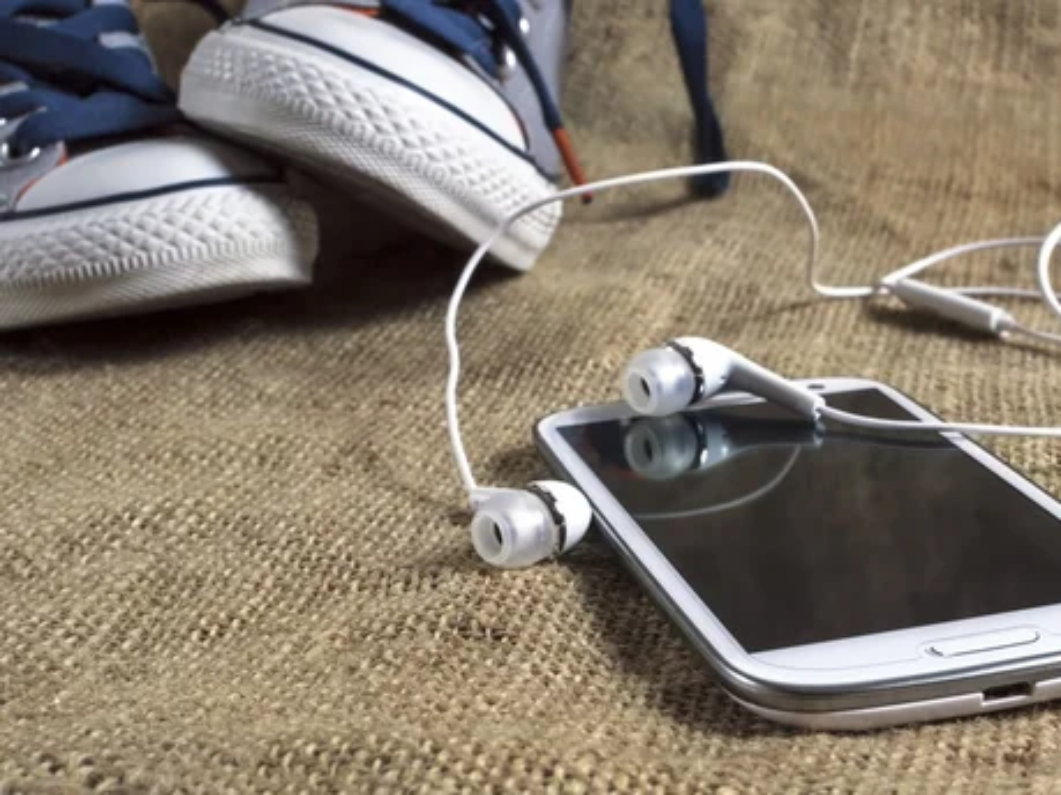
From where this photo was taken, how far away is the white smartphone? ~357 millimetres
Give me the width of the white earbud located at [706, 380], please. ~11 millimetres
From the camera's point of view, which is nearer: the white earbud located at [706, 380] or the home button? the home button
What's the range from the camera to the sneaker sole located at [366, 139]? ~472 millimetres
